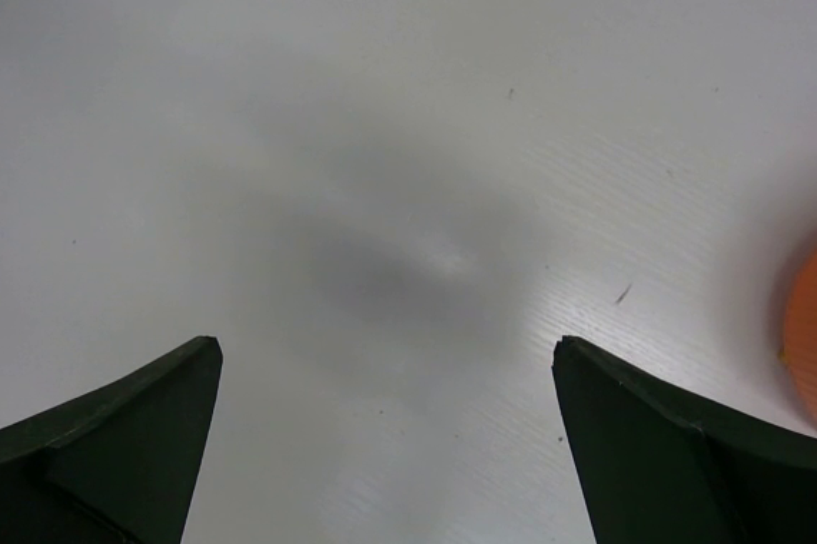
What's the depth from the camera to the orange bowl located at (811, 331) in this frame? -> 11.6 in
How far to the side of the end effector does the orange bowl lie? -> Right: 8.9 in
